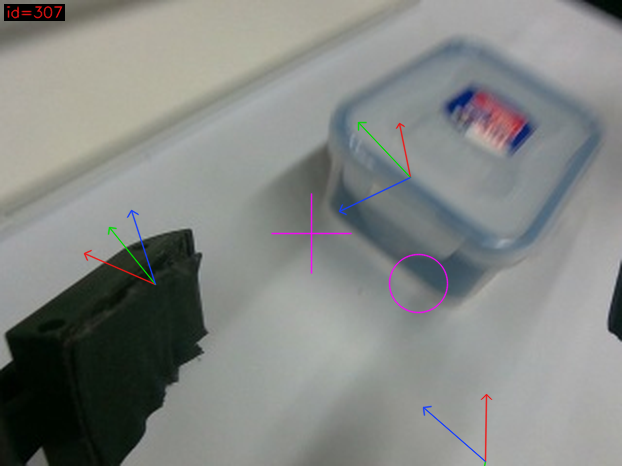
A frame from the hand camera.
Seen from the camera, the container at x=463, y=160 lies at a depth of 162 millimetres.
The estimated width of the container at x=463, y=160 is 90 millimetres.
